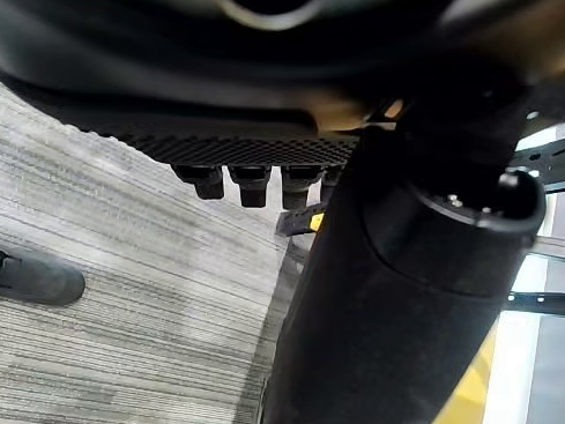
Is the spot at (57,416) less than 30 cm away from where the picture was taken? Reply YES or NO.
NO.
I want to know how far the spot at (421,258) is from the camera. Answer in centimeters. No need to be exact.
6
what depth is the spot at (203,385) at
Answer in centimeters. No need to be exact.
60
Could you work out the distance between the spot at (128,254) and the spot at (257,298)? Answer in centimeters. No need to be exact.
24
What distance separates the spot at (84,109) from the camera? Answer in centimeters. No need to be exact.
6
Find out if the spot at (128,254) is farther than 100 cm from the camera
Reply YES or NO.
NO.
